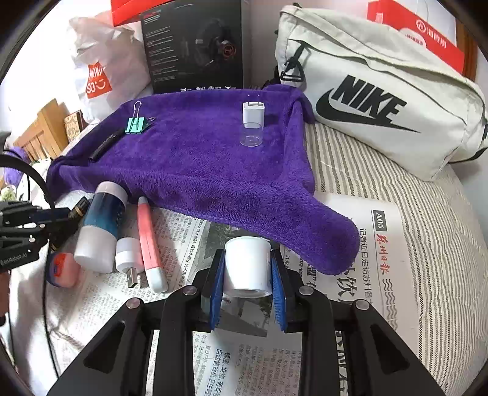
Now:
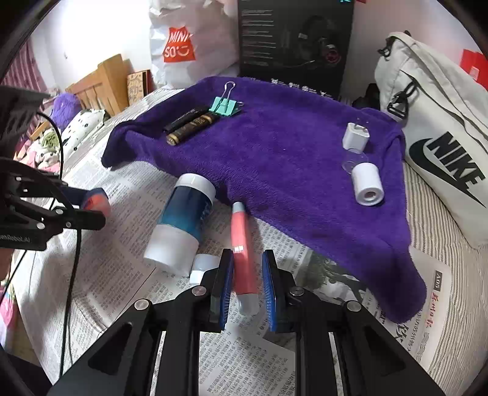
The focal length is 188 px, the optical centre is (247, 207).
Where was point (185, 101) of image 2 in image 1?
[105, 129]
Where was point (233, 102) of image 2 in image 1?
[142, 118]
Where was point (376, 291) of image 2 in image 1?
[292, 245]
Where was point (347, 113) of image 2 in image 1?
[245, 95]
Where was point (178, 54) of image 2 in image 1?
[97, 88]
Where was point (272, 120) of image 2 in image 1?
[177, 124]
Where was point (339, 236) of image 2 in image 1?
[217, 195]
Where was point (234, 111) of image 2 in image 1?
[144, 126]
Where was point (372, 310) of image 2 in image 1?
[295, 269]
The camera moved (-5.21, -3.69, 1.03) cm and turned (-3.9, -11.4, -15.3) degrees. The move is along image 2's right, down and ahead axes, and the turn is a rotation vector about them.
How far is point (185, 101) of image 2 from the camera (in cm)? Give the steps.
In image 1: (105, 129)
Lens distortion: too large to triangulate
Depth by eye: about 25.9 cm
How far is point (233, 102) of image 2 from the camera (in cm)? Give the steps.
In image 1: (142, 118)
Lens distortion: too large to triangulate
Depth by eye: about 23.8 cm
